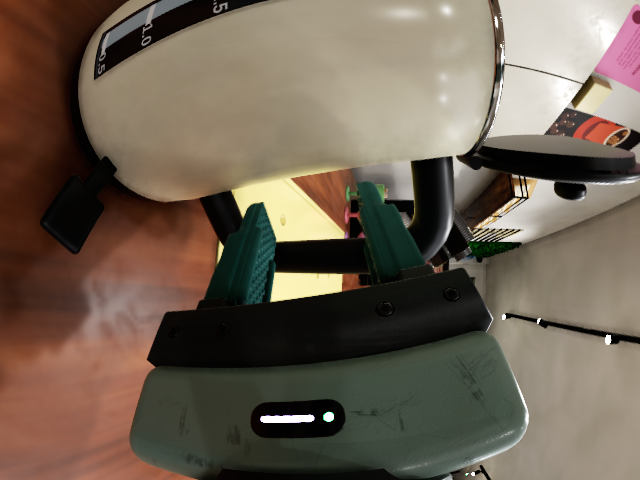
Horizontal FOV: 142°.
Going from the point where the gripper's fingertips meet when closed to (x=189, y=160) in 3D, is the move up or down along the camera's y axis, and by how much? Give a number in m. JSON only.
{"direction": "up", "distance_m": 0.019}

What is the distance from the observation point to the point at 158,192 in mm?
125

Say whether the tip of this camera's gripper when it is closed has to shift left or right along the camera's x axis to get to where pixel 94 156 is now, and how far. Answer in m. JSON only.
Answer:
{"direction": "left", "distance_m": 0.114}

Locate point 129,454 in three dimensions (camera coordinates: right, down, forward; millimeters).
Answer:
(-134, 151, 101)

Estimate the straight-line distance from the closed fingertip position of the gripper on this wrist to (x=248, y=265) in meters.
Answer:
0.062

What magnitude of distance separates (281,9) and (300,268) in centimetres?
14.1

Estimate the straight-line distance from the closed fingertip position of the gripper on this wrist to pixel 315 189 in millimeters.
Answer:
399

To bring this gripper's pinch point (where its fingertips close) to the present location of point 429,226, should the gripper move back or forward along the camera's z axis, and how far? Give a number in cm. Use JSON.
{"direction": "back", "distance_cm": 2.0}

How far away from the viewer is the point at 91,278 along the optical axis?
0.106m

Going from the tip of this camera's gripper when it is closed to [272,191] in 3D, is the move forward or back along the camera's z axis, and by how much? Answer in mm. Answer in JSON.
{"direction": "forward", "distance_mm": 181}

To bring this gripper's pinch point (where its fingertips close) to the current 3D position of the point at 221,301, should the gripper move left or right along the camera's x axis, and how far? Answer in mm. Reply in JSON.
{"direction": "left", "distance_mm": 31}

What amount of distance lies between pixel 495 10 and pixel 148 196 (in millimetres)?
187

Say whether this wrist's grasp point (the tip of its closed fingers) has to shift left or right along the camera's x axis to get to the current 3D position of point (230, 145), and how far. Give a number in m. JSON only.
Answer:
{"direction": "left", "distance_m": 0.032}

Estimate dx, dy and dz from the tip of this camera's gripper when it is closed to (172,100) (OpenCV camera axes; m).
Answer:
(-0.051, -0.036, -0.077)

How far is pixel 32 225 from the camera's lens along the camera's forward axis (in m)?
0.069

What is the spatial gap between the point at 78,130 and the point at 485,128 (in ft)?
0.622

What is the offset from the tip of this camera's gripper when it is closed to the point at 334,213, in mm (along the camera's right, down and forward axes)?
(45, -59, 578)

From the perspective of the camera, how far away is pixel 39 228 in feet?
0.241

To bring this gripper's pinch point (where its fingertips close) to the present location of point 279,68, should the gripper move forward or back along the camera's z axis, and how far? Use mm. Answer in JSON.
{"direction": "back", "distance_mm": 84}

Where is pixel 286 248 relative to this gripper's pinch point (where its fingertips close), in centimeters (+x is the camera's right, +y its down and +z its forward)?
(-1.8, 2.2, 1.5)
